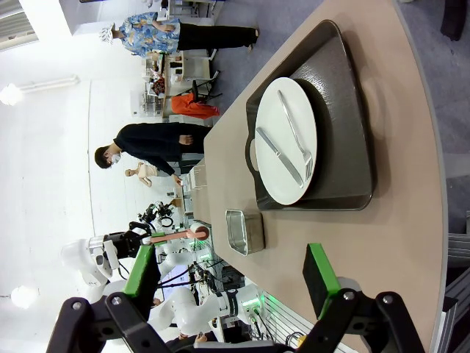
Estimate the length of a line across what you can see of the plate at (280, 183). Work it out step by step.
True size ≈ 25.6 cm
Opposite edges: (286, 77), (286, 204)
Size in pixels = 204 - 77 = 127 px
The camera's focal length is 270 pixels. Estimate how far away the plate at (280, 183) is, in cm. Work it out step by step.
Depth = focal length · true size / size in pixels = 270 · 25.6 / 127 = 54.4 cm
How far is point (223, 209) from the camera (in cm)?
108.6
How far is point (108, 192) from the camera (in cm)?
408.5
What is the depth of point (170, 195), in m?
4.590
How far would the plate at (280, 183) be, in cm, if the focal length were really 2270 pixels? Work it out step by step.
Depth = focal length · true size / size in pixels = 2270 · 25.6 / 127 = 457.6 cm
